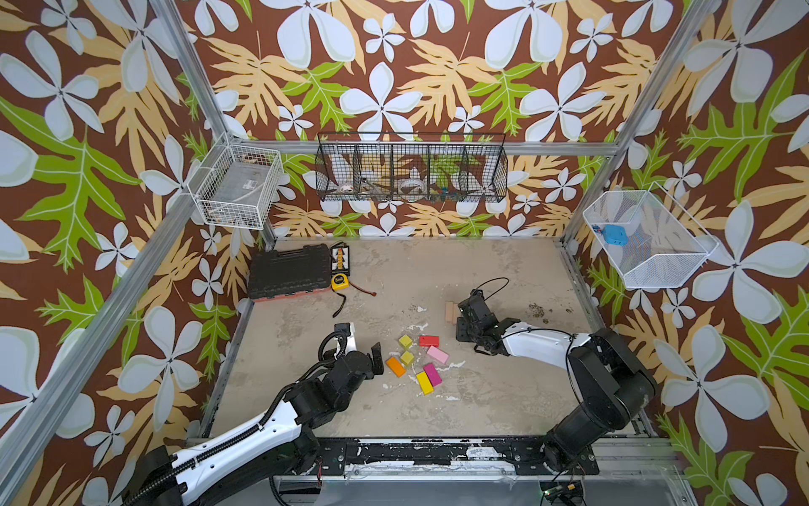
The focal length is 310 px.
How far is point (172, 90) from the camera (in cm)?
73.6
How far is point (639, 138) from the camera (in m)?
0.89
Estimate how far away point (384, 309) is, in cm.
103.3
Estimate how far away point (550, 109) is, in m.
0.87
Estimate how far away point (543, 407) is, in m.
0.83
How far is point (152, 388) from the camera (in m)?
0.67
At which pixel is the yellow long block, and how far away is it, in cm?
(425, 383), 86.7 cm
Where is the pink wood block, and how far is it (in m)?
(433, 351), 0.921 m
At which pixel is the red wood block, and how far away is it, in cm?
(423, 341), 94.5 cm
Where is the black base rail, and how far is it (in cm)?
(480, 455), 76.7 cm
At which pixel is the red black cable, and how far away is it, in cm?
(372, 293), 106.6 cm
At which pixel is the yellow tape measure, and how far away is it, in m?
(340, 281), 1.067 m
